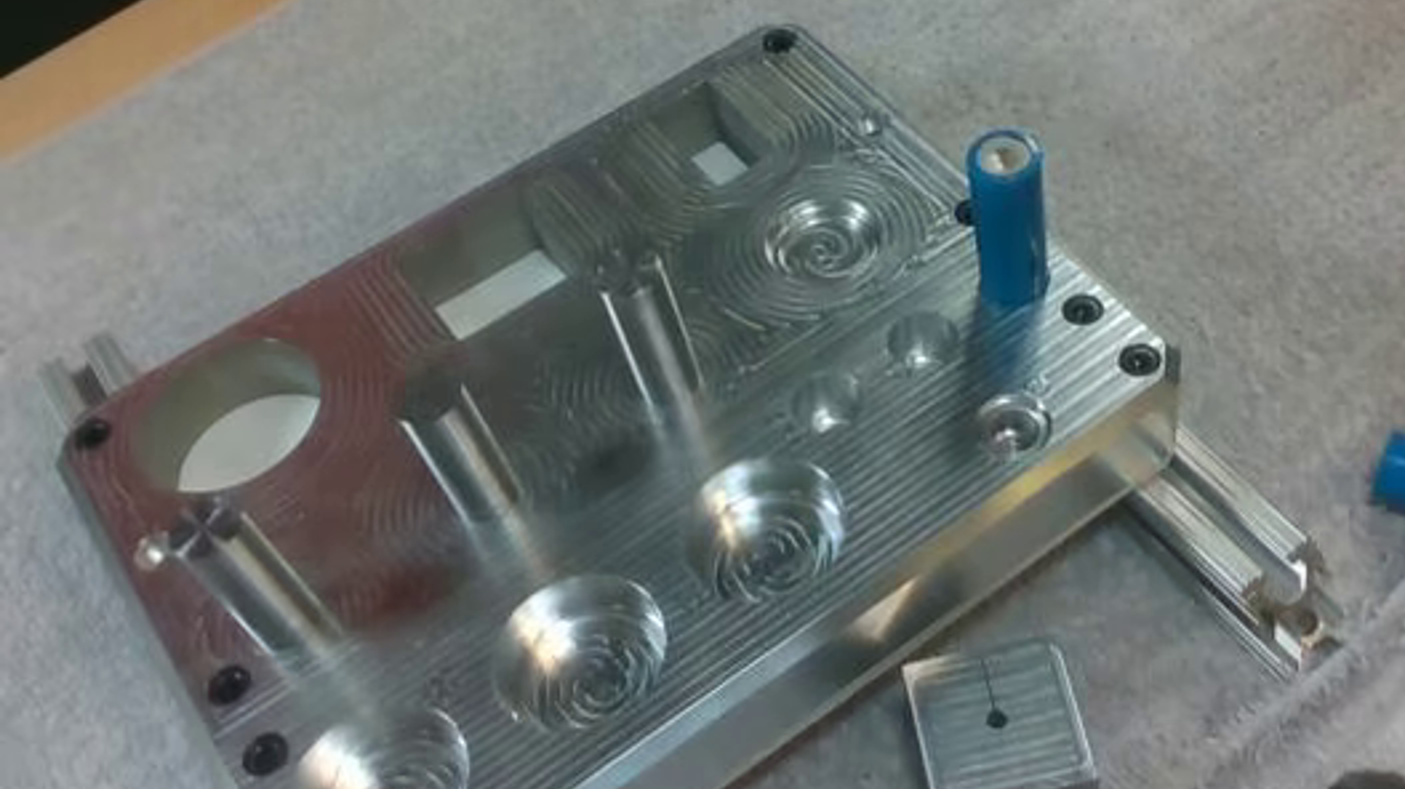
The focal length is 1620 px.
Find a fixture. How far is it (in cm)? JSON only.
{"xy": [617, 515], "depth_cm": 39.8}
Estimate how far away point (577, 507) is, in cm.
40.1
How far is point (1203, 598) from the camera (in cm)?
42.9
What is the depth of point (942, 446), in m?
0.399
